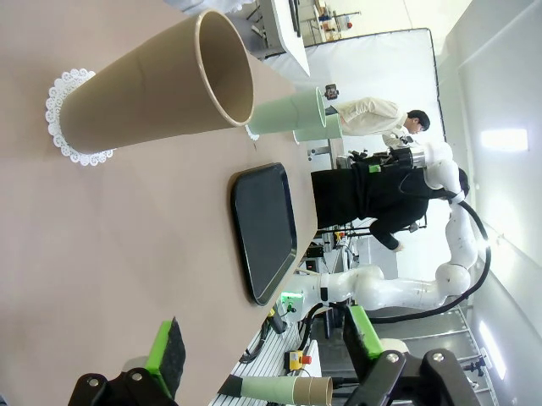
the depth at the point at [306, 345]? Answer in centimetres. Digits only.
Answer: 132.0
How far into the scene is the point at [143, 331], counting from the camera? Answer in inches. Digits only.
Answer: 11.6
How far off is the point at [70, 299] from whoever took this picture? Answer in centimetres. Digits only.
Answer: 21.7
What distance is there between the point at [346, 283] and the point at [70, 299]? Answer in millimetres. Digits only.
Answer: 998
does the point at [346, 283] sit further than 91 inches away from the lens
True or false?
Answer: false
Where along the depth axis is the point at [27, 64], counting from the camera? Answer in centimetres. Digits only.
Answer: 18.0
